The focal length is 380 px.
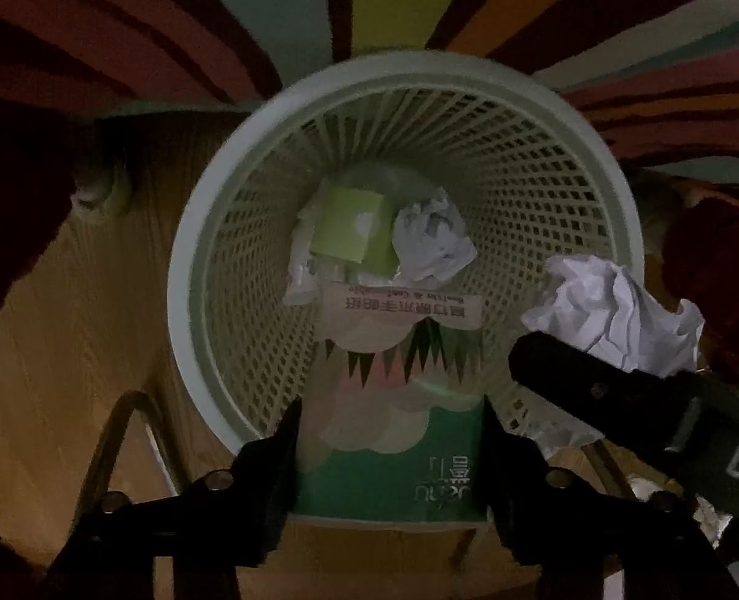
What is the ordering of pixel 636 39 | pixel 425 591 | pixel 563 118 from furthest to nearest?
1. pixel 425 591
2. pixel 563 118
3. pixel 636 39

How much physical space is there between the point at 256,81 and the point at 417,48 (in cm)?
9.1

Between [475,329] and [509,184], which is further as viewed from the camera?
[509,184]

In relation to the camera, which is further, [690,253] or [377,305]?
[690,253]

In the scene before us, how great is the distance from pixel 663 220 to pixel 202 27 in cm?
39.2

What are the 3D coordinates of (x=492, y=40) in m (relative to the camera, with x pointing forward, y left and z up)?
(0.107, -0.043, 0.094)

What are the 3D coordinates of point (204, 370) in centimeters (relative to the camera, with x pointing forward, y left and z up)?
(16.2, 7.7, -3.2)

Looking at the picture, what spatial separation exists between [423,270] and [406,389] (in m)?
0.224

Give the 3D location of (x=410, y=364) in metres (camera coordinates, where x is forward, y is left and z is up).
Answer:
(0.094, -0.010, -0.016)

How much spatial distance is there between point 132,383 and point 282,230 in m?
0.305

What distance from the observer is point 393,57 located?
4.89 inches

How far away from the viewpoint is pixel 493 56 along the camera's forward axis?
0.402ft

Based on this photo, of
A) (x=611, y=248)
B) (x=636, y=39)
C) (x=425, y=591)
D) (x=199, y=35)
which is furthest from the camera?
(x=425, y=591)

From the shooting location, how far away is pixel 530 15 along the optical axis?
0.080 meters

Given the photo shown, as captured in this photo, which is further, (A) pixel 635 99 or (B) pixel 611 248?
(B) pixel 611 248

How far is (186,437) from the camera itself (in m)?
0.432

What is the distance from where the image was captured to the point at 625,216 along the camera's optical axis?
0.526 feet

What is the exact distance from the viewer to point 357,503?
7.8 centimetres

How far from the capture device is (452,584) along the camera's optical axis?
624 millimetres

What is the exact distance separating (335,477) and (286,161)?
6.13 inches

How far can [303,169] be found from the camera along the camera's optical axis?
0.228 meters

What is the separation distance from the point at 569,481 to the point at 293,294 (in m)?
0.261

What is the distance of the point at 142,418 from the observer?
1.276ft
